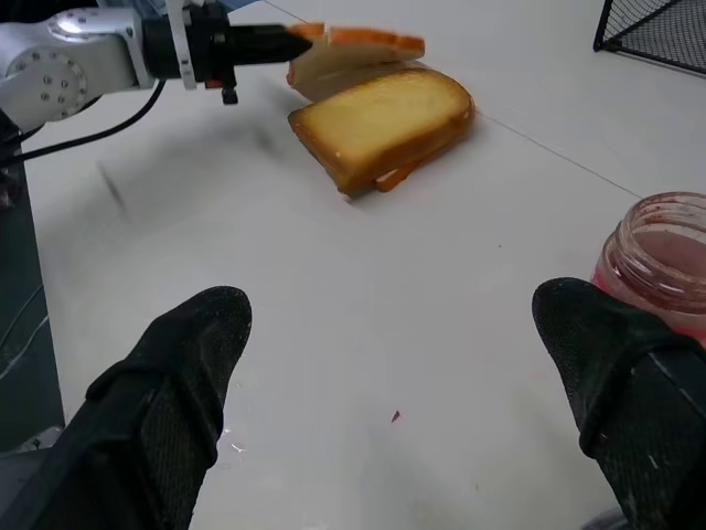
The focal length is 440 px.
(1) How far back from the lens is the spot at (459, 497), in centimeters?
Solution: 19.6 centimetres
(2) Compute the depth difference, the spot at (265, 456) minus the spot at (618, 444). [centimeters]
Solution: 15.1 centimetres
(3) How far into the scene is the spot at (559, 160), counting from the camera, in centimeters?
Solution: 32.4 centimetres
